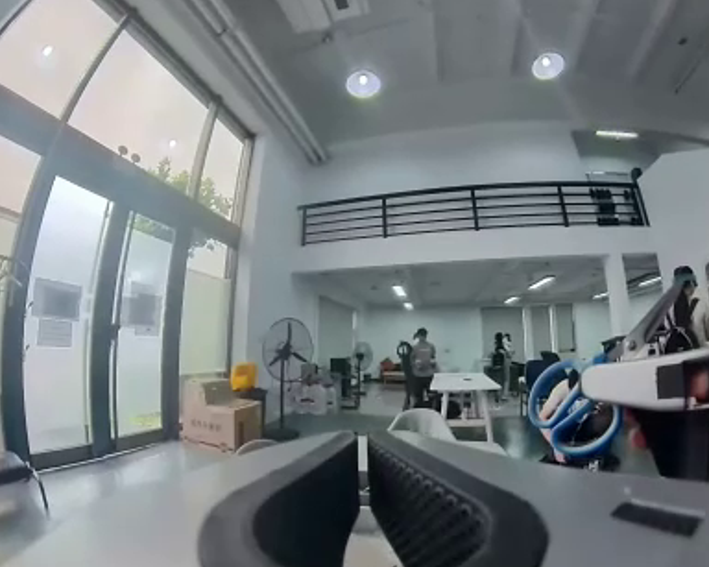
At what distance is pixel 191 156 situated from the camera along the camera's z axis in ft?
9.457

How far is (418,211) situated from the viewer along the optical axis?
4.130 metres

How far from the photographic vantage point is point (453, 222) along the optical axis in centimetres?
393.9

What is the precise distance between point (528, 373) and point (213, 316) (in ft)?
12.837

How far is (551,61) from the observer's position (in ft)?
8.891

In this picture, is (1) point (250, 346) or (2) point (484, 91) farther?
(2) point (484, 91)

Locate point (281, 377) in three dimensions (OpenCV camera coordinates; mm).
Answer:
(-805, 1040, 2924)

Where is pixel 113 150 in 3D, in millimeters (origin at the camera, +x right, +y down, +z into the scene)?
(-2148, -1202, 1896)

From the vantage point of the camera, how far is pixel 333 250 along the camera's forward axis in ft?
13.954

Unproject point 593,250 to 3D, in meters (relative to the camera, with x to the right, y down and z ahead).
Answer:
(3.303, -0.475, 3.154)

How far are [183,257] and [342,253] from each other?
2.221 metres

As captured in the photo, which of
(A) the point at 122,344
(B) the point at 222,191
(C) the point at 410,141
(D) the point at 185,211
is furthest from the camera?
(C) the point at 410,141

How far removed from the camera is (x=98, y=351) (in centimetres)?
177.0

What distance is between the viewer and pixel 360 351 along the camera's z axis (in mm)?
6236

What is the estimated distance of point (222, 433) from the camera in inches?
86.47

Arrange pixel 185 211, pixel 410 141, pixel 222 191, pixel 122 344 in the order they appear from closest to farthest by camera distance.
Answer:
1. pixel 122 344
2. pixel 185 211
3. pixel 222 191
4. pixel 410 141

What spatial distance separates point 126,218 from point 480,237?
13.600 ft

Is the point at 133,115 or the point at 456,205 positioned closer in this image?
the point at 133,115

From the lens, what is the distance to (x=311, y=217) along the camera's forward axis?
15.241 feet

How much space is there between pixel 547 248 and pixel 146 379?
494.4cm

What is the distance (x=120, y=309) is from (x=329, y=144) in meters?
4.254

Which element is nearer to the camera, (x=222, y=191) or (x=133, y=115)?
(x=133, y=115)

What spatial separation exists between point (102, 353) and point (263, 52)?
14.673 feet
